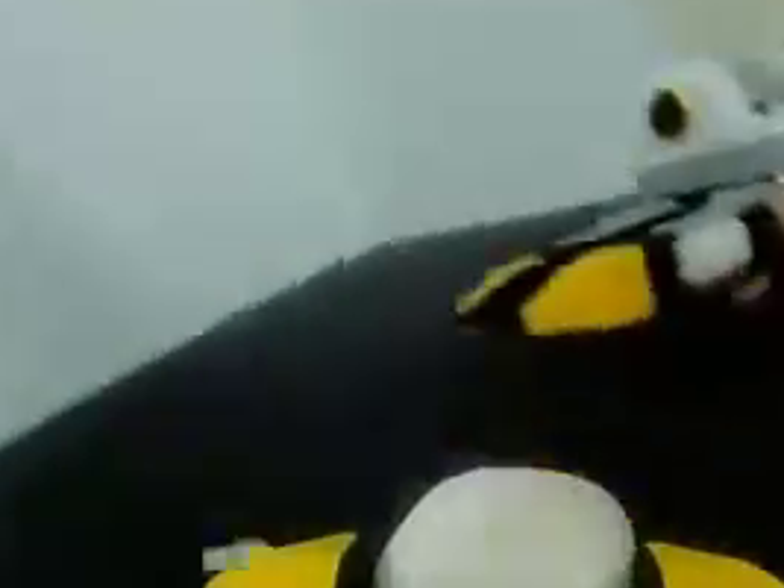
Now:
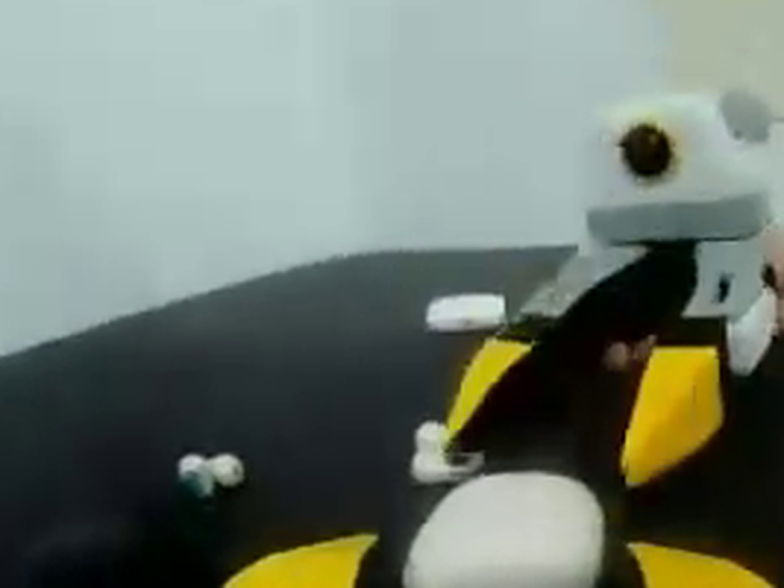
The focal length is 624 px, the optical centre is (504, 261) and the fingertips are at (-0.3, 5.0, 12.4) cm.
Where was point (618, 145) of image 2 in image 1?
[646, 110]
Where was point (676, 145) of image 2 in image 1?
[691, 112]
